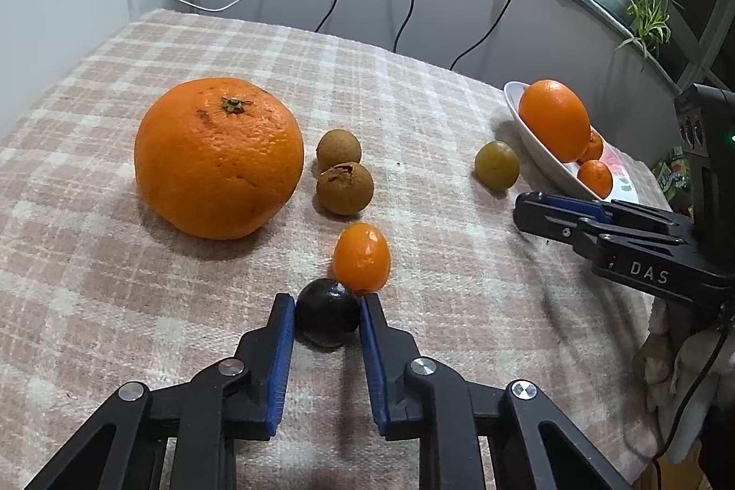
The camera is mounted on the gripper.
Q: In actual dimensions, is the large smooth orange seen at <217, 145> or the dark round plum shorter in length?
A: The dark round plum.
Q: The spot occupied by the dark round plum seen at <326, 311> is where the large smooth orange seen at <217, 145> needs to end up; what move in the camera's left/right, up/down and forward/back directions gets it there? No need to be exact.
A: Right by 4 cm, down by 6 cm, forward by 0 cm.
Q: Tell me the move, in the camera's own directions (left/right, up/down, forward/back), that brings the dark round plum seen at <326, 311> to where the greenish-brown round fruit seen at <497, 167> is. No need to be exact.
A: Right by 11 cm, up by 6 cm, forward by 9 cm.
